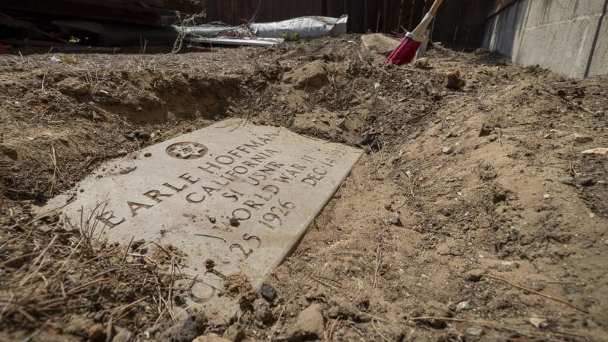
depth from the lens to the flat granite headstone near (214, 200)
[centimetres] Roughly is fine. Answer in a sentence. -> The estimated depth of the flat granite headstone near (214, 200) from the camera is 58 centimetres.
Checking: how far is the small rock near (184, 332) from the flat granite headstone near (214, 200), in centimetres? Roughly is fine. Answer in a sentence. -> From the small rock near (184, 332) to the flat granite headstone near (214, 200) it is 22 centimetres.
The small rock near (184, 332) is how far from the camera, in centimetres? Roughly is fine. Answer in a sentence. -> The distance between the lens and the small rock near (184, 332) is 39 centimetres.
